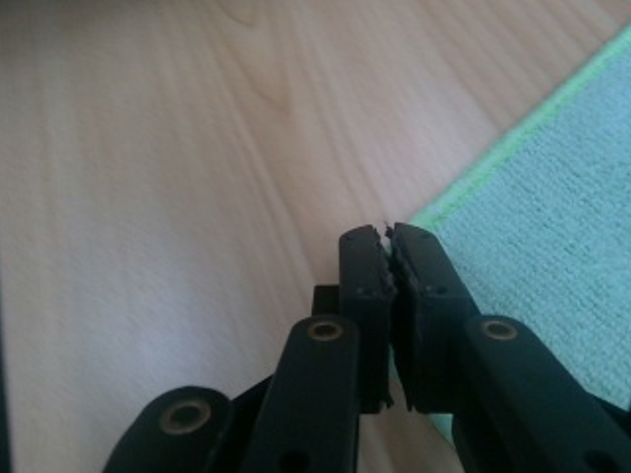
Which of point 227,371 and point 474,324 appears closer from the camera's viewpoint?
point 474,324

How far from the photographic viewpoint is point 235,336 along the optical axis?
116 mm

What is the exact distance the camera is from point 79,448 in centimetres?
11.3

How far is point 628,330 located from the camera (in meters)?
0.10

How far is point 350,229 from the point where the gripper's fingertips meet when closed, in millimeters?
14

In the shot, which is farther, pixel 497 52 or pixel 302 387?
pixel 497 52

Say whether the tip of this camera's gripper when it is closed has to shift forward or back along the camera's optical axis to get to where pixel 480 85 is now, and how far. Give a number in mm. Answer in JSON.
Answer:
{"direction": "forward", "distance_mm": 18}

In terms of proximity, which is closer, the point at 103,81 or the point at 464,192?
the point at 464,192

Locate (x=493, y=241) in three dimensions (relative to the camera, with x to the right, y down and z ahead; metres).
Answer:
(0.048, 0.001, 0.112)

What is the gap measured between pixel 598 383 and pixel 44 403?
0.447ft

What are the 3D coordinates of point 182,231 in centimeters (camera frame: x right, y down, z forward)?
(-3.9, -0.1, 13.0)

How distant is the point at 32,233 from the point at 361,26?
0.13 meters

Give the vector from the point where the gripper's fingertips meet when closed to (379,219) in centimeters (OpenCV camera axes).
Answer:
(0.1, -1.1, 0.9)

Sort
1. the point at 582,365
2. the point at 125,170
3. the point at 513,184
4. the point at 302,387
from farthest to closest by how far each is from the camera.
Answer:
the point at 125,170, the point at 513,184, the point at 582,365, the point at 302,387

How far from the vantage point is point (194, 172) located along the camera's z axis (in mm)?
137

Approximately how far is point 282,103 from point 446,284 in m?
0.09

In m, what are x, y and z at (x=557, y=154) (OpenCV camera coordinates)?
(0.069, -0.023, 0.117)

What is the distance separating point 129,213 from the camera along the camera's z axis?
135mm

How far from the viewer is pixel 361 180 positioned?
0.411 ft

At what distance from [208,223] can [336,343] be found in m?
0.07

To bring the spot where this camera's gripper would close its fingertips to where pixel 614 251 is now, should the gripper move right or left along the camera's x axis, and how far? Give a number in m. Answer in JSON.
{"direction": "right", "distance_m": 0.061}

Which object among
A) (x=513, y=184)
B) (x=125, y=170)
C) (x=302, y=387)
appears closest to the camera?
(x=302, y=387)

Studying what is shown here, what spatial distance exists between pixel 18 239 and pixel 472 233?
0.14 meters

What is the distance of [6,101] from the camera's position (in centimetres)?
16.1

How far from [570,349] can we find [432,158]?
0.06 meters

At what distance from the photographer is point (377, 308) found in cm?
7.5

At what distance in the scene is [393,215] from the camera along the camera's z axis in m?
0.12
